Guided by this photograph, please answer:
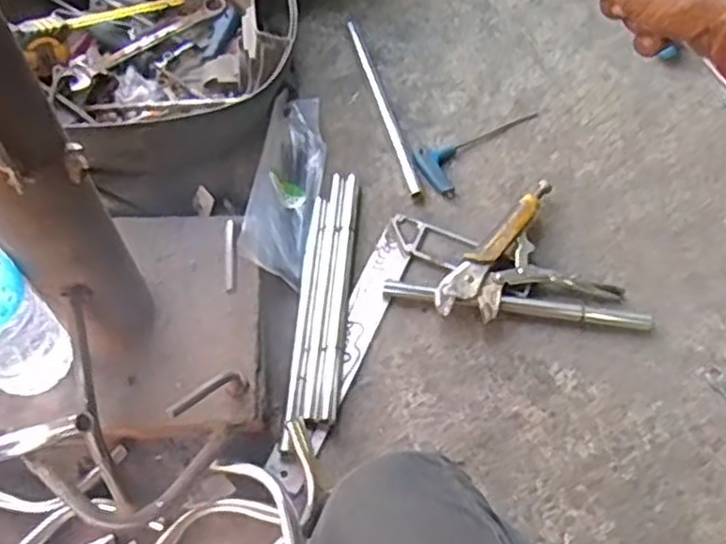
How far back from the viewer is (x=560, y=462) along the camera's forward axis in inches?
30.17

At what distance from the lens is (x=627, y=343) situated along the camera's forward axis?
82.2cm

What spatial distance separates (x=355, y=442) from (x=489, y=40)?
0.621 meters

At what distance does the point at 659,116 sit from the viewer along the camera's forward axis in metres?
0.971

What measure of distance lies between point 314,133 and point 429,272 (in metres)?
0.246

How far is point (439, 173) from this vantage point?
911mm

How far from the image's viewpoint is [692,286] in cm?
85.9

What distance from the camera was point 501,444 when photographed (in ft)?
2.538

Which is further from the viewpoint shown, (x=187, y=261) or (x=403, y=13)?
(x=403, y=13)

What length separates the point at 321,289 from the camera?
834 mm

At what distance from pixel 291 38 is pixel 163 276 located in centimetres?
31.8

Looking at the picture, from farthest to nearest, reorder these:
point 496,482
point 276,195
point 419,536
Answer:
point 276,195 > point 496,482 > point 419,536

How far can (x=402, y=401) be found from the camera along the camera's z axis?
79.2 centimetres

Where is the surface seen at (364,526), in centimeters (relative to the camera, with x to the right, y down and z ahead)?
(0.1, 21.5, 61.6)

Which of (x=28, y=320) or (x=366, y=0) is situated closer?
(x=28, y=320)

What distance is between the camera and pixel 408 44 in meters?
1.029

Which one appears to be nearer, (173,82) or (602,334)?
(602,334)

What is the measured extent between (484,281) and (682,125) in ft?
1.273

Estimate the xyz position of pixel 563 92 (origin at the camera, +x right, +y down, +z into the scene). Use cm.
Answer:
(28.0, -25.1, 98.8)

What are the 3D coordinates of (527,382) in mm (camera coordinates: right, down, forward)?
(183, 124, 802)

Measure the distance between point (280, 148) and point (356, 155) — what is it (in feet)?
0.349

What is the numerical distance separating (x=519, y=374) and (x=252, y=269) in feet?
1.047

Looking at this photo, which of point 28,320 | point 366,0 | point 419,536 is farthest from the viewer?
point 366,0
